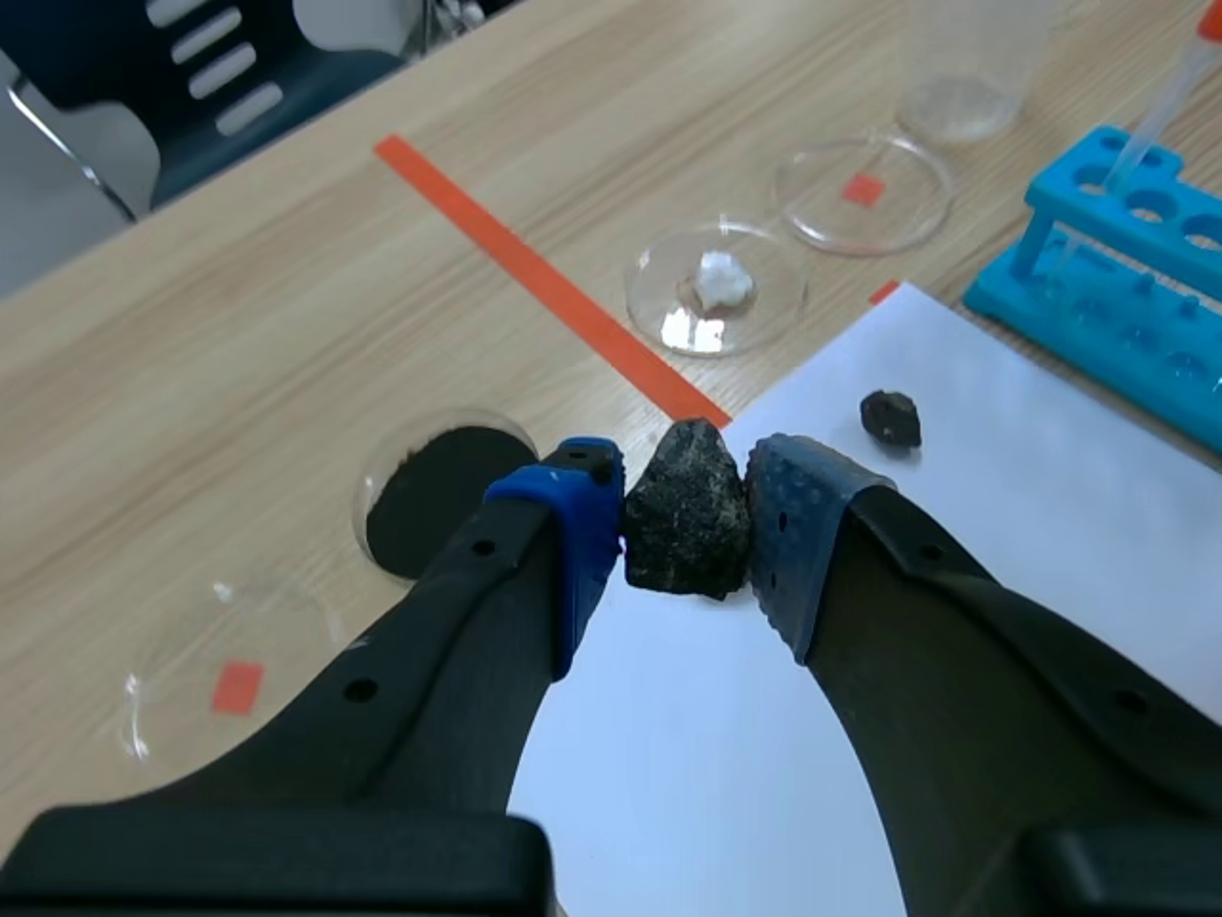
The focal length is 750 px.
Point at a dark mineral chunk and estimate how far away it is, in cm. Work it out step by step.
Location: (888, 411)
Edges: (862, 420), (919, 420)
Apparent size = 919 - 862 = 57 px
Real size ≈ 2.3 cm
Distance from the camera = focal length · real size / apparent size = 750 · 2.3 / 57 = 30.3 cm
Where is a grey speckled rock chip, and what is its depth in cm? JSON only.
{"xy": [684, 511], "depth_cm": 13.1}
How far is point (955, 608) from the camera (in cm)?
8.6
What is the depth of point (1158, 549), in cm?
28.4
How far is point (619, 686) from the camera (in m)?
0.286
